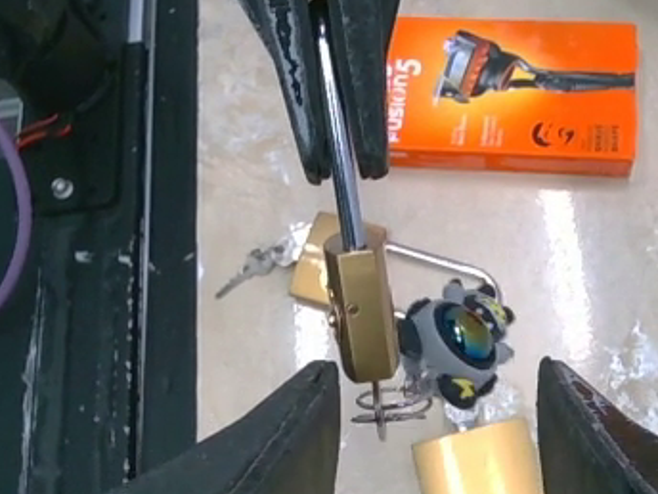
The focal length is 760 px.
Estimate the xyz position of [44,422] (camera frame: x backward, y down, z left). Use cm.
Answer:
(-48.0, 10.7, 17.1)

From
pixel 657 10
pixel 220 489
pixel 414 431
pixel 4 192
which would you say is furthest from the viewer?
pixel 4 192

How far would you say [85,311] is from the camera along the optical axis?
504 mm

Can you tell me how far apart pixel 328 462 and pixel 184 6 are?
0.513 m

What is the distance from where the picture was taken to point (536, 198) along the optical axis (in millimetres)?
465

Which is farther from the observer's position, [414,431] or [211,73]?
[211,73]

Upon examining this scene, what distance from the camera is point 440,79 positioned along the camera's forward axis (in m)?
0.486

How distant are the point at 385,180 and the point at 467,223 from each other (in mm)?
62

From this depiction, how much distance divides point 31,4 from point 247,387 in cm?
24.8

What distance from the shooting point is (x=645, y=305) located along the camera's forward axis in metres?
0.425

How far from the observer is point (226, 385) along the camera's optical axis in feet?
1.533

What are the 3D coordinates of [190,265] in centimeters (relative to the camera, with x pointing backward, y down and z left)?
(-50.5, 1.2, 8.8)

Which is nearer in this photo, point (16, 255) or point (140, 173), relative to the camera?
point (16, 255)

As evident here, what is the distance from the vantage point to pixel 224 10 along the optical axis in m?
0.574

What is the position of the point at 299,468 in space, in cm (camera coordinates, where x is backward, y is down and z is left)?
(-10.6, 3.1, 0.4)

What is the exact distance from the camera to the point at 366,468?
0.429 m

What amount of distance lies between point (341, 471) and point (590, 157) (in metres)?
0.238

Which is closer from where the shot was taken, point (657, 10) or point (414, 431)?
point (414, 431)

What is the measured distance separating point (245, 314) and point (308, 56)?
1.166 ft

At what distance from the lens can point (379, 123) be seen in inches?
5.57

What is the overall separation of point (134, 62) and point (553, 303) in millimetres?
340

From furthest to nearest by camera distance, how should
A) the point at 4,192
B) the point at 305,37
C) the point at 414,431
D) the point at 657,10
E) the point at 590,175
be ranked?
the point at 4,192
the point at 657,10
the point at 590,175
the point at 414,431
the point at 305,37

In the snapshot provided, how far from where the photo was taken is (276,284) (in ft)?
1.590
